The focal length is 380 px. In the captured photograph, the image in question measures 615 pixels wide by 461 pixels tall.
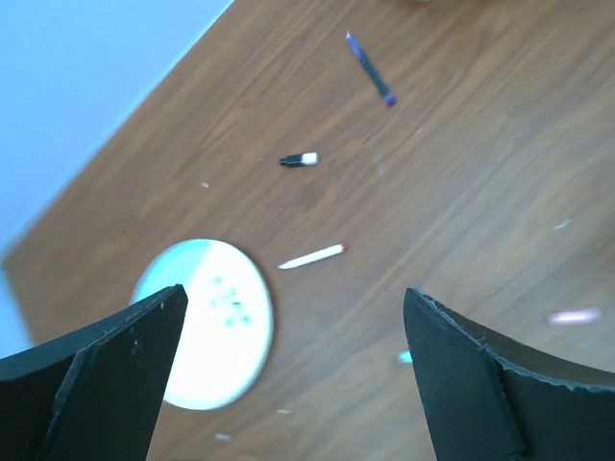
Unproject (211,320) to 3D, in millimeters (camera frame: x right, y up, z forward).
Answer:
(-127, -108, 468)

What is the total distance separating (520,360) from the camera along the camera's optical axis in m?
0.077

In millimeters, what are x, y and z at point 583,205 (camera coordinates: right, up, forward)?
(259, 28, 356)

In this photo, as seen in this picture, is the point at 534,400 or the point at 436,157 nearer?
the point at 534,400

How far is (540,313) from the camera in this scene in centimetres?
35.3

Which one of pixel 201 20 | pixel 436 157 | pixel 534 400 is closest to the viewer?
pixel 534 400

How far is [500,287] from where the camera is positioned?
1.210ft

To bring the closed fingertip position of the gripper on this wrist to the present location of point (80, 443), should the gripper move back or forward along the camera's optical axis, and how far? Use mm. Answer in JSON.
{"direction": "back", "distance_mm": 68}

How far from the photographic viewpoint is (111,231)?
1.868 feet

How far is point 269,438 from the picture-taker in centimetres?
42.4

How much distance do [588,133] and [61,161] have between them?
718 millimetres

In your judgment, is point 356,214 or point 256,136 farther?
point 256,136

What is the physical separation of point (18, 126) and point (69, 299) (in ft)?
0.859

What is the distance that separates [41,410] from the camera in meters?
0.069

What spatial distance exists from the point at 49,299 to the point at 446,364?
67.6 cm

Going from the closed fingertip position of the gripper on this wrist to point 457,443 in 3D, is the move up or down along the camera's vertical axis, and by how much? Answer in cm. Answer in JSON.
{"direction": "down", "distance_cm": 2.9}

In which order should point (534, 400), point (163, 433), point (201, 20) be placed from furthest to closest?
point (201, 20)
point (163, 433)
point (534, 400)

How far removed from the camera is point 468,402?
88mm

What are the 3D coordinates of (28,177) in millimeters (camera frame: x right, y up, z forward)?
(-451, 89, 586)

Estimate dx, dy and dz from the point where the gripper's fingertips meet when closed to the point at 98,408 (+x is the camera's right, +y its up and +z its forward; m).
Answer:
(-0.042, -0.017, -0.062)

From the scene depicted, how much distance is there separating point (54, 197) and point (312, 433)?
1.870ft

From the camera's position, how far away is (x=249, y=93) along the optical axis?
0.521 m

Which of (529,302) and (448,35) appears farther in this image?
(448,35)

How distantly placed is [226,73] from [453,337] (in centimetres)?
54.2

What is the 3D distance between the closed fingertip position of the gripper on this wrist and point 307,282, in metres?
0.294

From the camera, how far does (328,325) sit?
0.424 metres

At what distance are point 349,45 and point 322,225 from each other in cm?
23.6
